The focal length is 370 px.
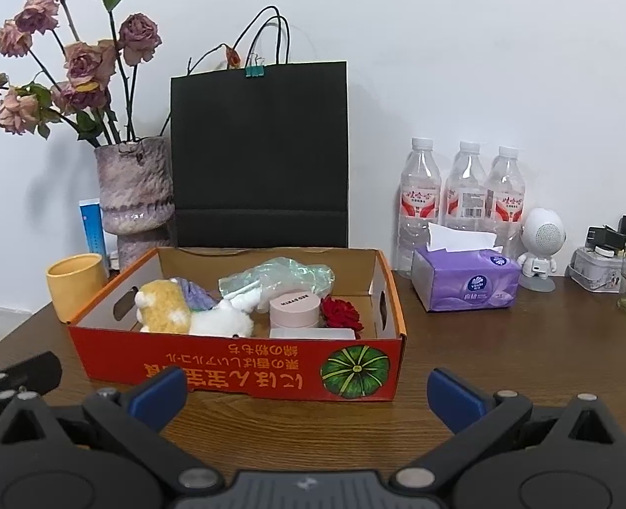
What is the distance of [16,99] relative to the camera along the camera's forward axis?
14.25 inches

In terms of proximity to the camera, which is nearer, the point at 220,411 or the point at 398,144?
the point at 220,411

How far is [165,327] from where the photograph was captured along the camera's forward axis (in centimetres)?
34.0

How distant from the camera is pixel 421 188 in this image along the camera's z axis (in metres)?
0.533

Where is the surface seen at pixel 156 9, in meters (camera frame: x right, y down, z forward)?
(-0.282, -0.459, 0.524)

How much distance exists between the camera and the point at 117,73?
0.571m

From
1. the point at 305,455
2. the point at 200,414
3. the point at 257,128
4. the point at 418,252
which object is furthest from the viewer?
the point at 418,252

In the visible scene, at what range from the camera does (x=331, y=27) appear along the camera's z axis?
0.517 metres

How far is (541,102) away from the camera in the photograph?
0.507 meters

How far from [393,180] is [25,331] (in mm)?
632

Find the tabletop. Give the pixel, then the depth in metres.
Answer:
(532, 371), 0.341 metres

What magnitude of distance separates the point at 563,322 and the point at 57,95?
2.798 ft

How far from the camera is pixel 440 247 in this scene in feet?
1.638

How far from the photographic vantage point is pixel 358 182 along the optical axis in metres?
0.599

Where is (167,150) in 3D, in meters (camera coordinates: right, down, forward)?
(-0.247, -0.183, 0.583)

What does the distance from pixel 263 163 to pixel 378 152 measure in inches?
7.91

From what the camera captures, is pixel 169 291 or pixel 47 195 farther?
pixel 47 195

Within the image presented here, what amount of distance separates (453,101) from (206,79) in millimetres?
380

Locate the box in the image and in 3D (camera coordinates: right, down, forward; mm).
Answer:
[239, 361], at (-64, 92, 305)
